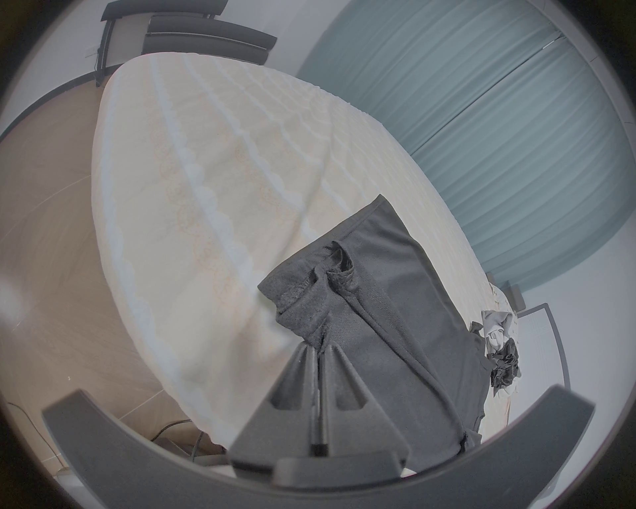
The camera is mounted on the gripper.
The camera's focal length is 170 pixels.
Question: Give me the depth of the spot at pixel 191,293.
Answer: Roughly 0.092 m.

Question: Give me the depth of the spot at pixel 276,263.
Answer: Roughly 0.132 m.

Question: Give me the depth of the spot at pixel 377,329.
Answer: Roughly 0.148 m.

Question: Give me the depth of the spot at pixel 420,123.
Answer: Roughly 1.098 m.

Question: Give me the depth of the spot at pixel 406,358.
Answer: Roughly 0.152 m.

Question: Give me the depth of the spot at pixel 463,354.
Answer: Roughly 0.239 m.

